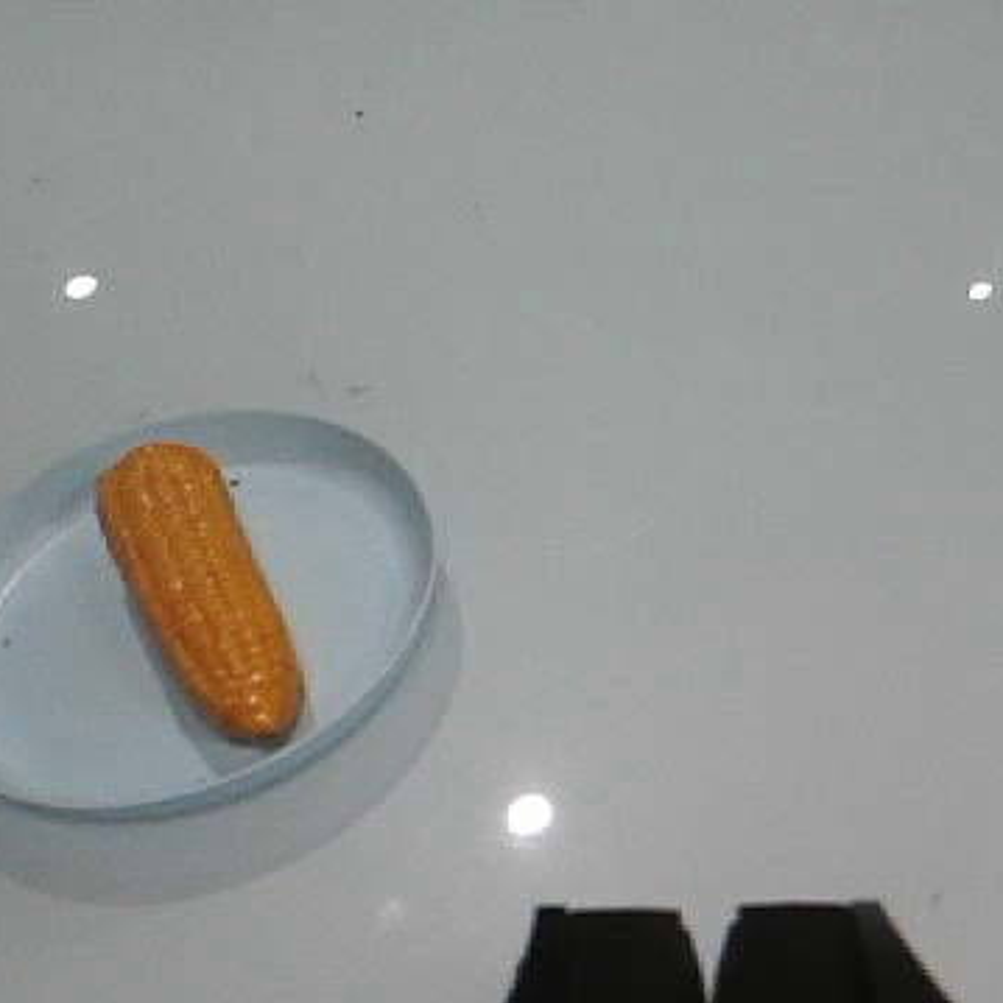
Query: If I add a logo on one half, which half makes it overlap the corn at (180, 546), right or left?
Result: Left.
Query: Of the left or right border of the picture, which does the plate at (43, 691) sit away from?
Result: Right.
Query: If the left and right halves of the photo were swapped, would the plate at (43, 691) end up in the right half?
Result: Yes.
